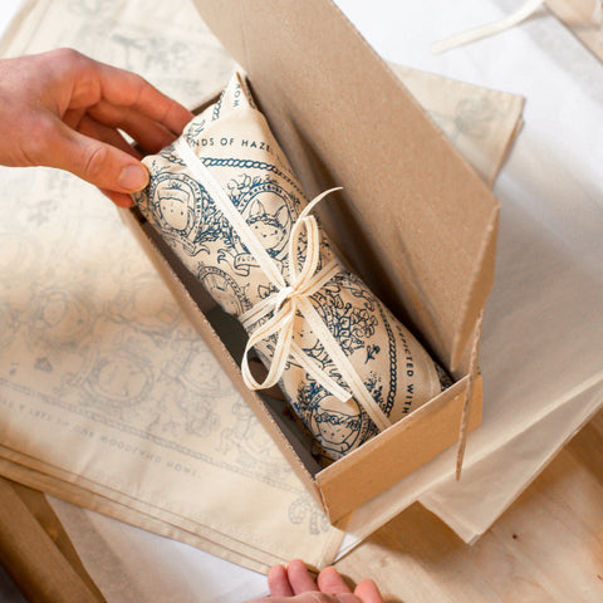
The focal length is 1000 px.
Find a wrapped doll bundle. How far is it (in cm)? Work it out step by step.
Position in the image: (282, 278)
Edges: (187, 127), (383, 429)
Size in the image = sqrt((383 - 187)^2 + (429 - 127)^2) = 360 px
Actual size ≈ 22.0 cm
Distance from the camera = focal length * actual size / size in the image = 1000 * 22.0 / 360 = 61.1 cm
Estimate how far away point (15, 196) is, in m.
0.808
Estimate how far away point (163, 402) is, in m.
0.731
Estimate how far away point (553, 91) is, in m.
0.705
